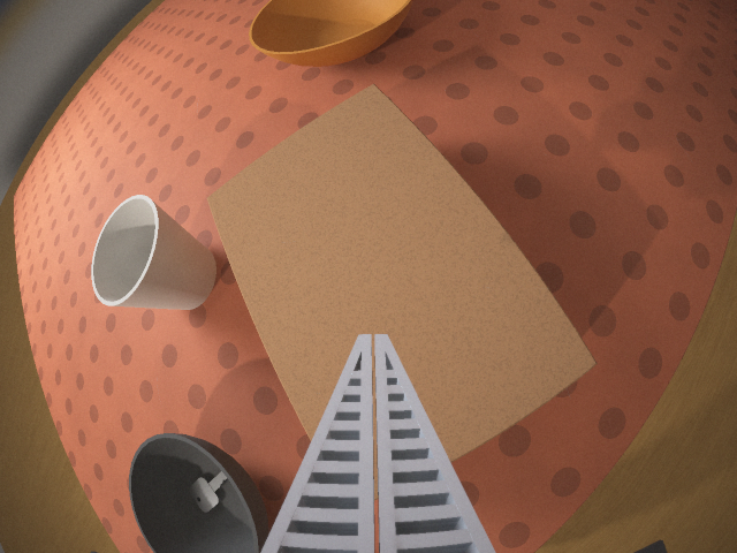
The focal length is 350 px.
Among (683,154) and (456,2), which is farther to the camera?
(456,2)

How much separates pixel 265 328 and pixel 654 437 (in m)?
1.078

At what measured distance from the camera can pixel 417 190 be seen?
0.553 feet

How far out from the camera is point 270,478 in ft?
0.709

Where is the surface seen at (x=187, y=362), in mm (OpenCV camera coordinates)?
(-151, 72, 258)

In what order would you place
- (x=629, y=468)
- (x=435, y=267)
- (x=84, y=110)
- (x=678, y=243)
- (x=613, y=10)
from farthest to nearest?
(x=629, y=468) > (x=84, y=110) > (x=613, y=10) > (x=678, y=243) > (x=435, y=267)

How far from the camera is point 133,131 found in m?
0.381

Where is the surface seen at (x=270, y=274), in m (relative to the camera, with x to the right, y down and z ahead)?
(-0.052, -0.001, 0.177)

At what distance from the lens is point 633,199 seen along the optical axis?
0.656 feet

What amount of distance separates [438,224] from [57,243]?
21.64 inches

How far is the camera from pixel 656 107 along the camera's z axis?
0.209 metres

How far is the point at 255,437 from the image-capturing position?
0.745ft

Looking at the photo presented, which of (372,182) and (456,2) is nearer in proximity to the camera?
(372,182)

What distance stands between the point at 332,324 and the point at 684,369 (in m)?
1.101

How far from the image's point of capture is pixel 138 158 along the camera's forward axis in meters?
0.355

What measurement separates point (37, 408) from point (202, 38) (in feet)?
7.609

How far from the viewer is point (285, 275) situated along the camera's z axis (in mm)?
175
